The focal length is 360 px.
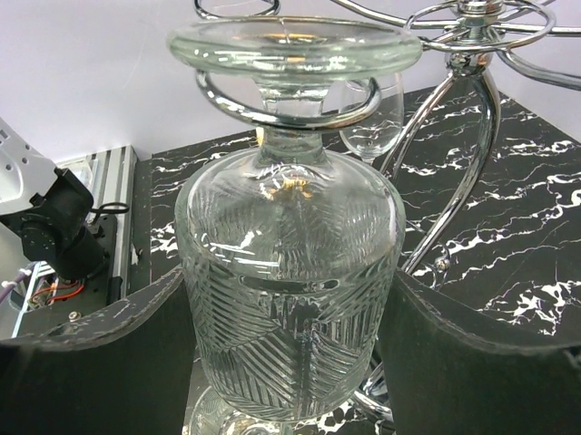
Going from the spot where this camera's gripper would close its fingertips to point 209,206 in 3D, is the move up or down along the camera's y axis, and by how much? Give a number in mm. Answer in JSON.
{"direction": "up", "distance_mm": 24}

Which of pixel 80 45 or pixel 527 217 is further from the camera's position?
pixel 80 45

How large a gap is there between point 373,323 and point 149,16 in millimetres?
647

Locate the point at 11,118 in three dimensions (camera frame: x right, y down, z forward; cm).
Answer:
(-50.4, -18.4, 62.6)

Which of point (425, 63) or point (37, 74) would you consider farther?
point (425, 63)

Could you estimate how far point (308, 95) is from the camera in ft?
0.264

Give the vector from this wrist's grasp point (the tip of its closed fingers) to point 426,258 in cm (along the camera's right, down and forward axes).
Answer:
(17.0, 2.8, 30.2)

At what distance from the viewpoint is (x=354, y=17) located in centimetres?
66.1

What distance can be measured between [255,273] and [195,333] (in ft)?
0.162

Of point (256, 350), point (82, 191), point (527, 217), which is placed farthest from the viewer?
point (527, 217)

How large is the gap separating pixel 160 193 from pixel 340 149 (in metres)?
0.323

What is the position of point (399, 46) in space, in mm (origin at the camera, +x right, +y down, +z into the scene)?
(23, -39, 78)

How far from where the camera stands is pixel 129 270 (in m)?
0.506

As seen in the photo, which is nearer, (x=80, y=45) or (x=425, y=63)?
(x=80, y=45)

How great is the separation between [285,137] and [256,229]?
25mm

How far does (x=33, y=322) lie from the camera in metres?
0.443

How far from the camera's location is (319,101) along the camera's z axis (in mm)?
82

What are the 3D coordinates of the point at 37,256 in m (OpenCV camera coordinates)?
(-0.303, 0.042, 0.415)

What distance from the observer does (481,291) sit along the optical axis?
41.4 cm

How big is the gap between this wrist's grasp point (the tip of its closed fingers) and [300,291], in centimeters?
5.8

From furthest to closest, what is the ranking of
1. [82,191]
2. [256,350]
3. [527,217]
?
[527,217]
[82,191]
[256,350]

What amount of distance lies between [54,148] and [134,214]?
0.256 metres

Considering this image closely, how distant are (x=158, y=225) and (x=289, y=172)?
0.499 m

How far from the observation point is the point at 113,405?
7.0 cm

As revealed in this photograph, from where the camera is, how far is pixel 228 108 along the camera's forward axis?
8.3 cm

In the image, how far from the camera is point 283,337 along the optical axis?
4.00 inches

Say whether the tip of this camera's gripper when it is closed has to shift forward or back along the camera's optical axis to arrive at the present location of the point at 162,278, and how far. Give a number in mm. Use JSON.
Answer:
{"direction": "back", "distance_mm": 32}
